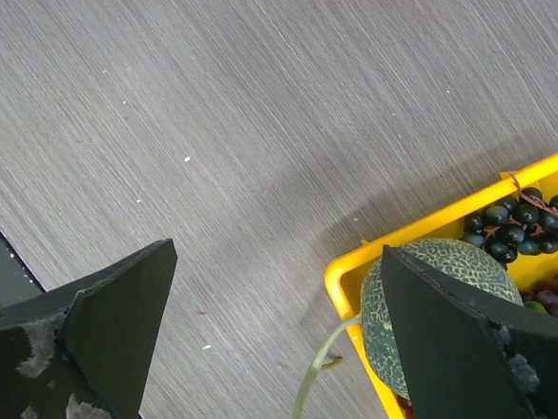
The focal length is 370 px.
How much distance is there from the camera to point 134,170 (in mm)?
360

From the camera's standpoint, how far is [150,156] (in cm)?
36.0

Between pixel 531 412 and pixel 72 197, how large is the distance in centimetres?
38.7

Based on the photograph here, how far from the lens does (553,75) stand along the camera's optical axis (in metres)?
0.359

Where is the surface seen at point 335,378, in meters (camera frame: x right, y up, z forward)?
(0.057, -0.170, 0.374)

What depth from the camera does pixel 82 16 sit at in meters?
0.352

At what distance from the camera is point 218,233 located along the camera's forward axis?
36.5 centimetres

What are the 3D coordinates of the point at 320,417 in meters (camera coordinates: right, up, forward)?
(0.042, -0.211, 0.377)

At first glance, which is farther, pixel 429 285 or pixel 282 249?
pixel 282 249

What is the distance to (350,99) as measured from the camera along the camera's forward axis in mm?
358

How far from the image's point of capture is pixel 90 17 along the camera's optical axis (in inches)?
13.85

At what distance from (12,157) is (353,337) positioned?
358 millimetres

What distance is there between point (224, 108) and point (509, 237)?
0.284 m

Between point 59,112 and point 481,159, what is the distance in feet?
1.351

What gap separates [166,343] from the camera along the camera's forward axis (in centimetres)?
37.1

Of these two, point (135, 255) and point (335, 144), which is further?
point (335, 144)

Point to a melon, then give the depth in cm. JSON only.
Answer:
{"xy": [375, 304], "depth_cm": 25.4}

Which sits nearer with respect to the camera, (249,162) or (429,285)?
(429,285)
